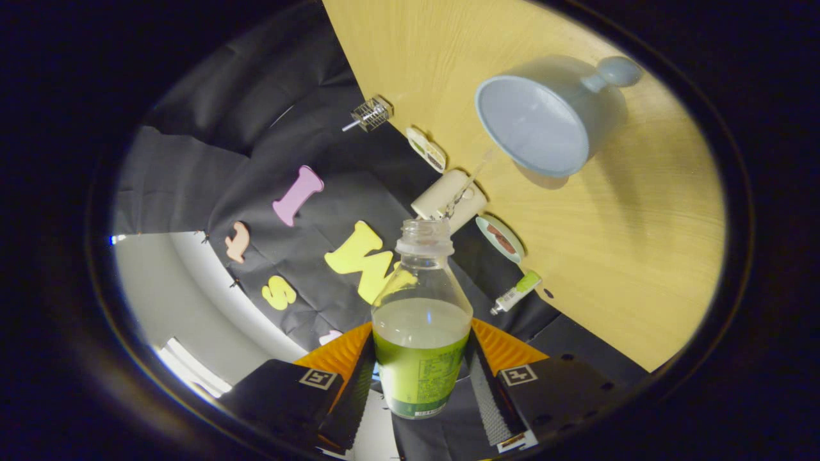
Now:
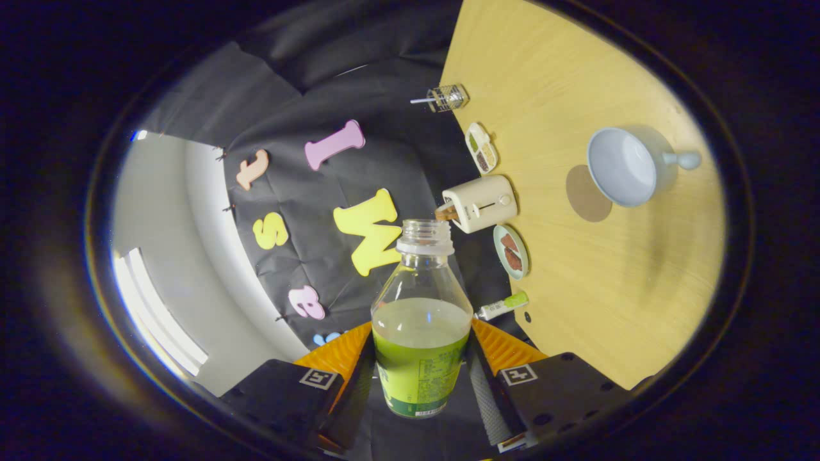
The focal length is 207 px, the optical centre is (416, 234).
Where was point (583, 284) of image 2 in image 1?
[584, 252]
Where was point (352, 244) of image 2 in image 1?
[354, 281]
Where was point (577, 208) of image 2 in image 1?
[535, 179]
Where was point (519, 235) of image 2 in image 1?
[501, 221]
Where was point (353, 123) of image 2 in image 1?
[305, 168]
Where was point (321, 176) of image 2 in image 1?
[299, 229]
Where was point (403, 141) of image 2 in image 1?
[357, 170]
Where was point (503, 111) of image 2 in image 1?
[421, 108]
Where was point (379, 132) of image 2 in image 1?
[333, 168]
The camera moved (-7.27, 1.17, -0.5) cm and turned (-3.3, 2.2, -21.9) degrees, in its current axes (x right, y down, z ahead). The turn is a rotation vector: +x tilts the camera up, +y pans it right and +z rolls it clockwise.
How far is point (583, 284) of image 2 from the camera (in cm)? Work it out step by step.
Same point in image 1: (584, 252)
Lens distortion: too large to triangulate
Depth by eye ≈ 27.6 cm
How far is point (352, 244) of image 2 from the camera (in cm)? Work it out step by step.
Same point in image 1: (354, 281)
Lens distortion: too large to triangulate
Depth by eye ≈ 77.3 cm
